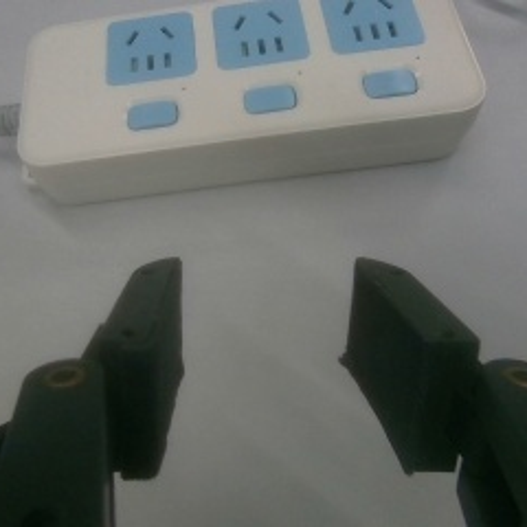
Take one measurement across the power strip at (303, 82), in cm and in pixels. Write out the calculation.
True span ≈ 16.4 cm
Edge pixels: (24, 118), (474, 61)
Apparent span = √((474 − 24)² + (118 − 61)²) = 454 px
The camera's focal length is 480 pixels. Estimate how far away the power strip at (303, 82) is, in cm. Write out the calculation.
Distance from the camera = focal length × true span ÷ apparent span = 480 × 16.4 ÷ 454 = 17.3 cm
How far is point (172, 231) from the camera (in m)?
0.186
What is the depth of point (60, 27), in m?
0.195
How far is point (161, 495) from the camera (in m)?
0.149
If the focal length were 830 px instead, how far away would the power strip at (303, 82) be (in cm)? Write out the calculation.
Distance from the camera = focal length × true span ÷ apparent span = 830 × 16.4 ÷ 454 = 30.0 cm
